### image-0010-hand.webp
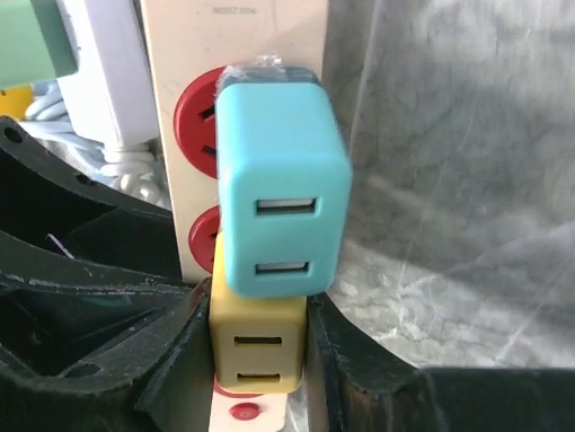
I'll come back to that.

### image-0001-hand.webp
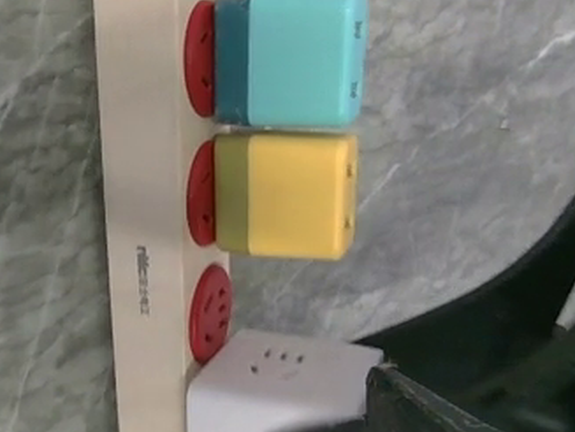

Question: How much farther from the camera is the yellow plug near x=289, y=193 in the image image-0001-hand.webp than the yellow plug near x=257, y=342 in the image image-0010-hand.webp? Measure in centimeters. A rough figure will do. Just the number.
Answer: 11

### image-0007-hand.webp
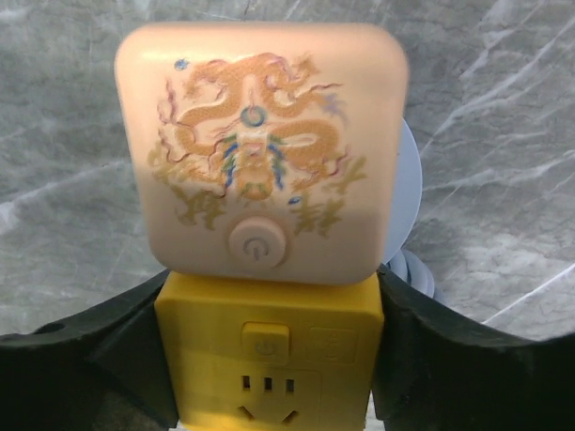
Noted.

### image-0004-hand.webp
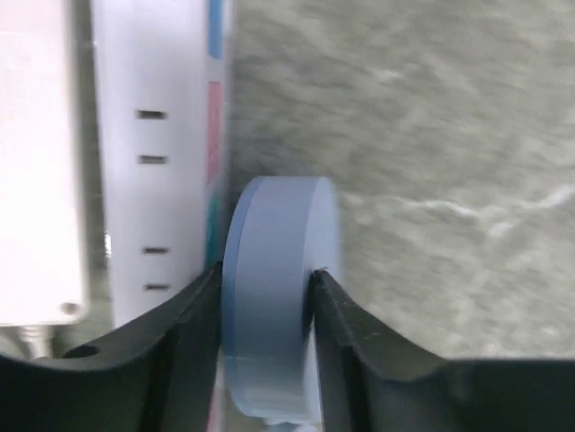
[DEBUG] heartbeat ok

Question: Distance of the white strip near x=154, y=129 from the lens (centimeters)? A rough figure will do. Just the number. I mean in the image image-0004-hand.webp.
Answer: 12

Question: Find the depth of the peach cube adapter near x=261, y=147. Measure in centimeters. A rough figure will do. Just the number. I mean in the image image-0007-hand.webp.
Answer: 8

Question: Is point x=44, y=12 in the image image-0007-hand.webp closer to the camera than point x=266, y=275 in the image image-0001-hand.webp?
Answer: Yes.

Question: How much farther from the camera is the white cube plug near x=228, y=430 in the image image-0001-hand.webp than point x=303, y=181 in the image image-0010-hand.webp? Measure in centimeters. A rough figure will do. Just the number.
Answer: 14

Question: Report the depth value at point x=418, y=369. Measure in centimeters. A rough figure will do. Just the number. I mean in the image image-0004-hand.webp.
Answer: 6

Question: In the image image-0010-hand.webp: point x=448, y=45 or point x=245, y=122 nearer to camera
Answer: point x=245, y=122

